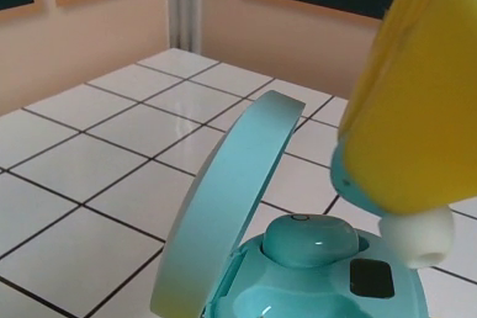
If a gradient fades the image to black at its bottom edge, which of the tiny light-blue earbud at pixel (x=298, y=240) or the lid would be dimmed more? the tiny light-blue earbud
Scanning the photo from top to bottom, do you reach the lid before the tiny light-blue earbud at pixel (x=298, y=240)? yes
